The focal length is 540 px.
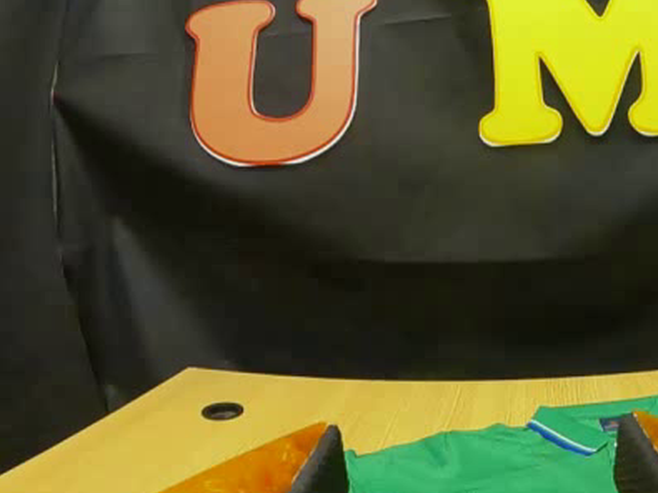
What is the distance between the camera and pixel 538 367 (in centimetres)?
67.1

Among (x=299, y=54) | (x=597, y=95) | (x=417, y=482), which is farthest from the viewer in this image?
(x=299, y=54)

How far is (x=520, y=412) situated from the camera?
557 millimetres

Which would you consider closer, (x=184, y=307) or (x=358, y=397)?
(x=358, y=397)

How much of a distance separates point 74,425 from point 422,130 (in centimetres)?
88.1

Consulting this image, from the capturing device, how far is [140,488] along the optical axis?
46.5 cm

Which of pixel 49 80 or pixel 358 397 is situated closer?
pixel 358 397

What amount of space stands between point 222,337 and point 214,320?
33 millimetres

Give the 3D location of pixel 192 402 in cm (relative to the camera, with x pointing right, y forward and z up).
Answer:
(-19.5, 68.9, -23.8)

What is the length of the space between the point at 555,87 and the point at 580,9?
126mm

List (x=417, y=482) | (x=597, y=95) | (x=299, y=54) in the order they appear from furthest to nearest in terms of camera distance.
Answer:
(x=299, y=54) → (x=597, y=95) → (x=417, y=482)

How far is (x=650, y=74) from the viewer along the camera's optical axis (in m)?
0.531

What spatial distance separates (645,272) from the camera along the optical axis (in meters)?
0.592

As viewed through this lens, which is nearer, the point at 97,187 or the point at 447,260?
the point at 447,260

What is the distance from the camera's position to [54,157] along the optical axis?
35.30 inches

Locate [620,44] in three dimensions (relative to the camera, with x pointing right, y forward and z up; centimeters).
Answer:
(35.1, 54.4, 28.6)

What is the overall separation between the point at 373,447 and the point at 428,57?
548mm

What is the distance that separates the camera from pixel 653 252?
0.581 metres

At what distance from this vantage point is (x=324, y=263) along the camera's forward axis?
75.9cm

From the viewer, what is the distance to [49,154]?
34.92 inches

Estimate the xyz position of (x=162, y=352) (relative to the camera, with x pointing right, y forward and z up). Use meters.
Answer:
(-0.303, 0.909, -0.213)

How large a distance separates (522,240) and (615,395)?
0.252 m

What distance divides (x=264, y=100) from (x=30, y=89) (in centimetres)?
48.2
